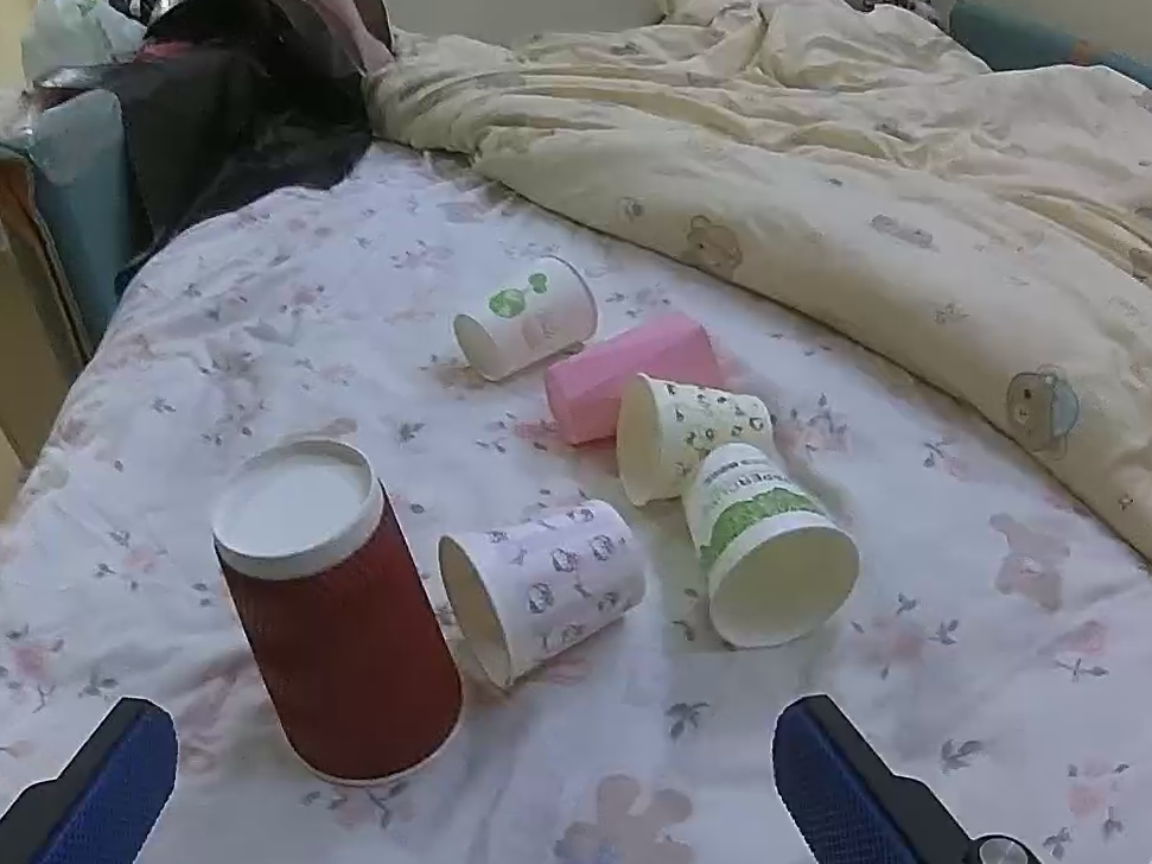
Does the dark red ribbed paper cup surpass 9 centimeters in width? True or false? false
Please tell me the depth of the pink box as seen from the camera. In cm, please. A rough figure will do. 41
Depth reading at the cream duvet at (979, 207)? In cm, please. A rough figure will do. 48
